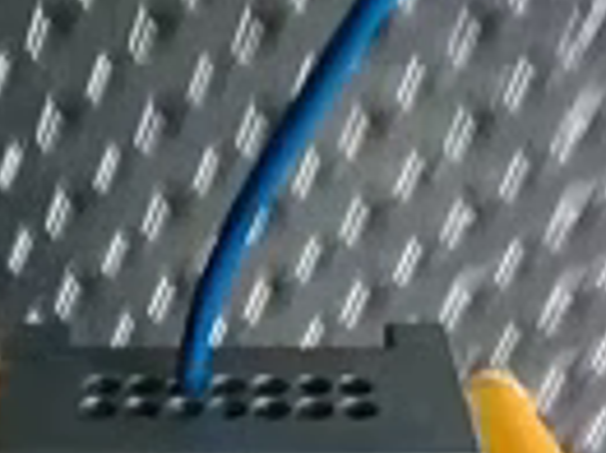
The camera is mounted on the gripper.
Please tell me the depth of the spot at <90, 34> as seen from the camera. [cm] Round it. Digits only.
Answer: 26
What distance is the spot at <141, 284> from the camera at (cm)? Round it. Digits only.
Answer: 29
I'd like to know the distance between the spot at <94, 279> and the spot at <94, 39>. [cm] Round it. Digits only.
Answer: 5
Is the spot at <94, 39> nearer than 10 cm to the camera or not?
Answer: no
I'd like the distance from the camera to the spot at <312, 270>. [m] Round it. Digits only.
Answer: 0.29
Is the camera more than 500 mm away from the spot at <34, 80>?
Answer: no
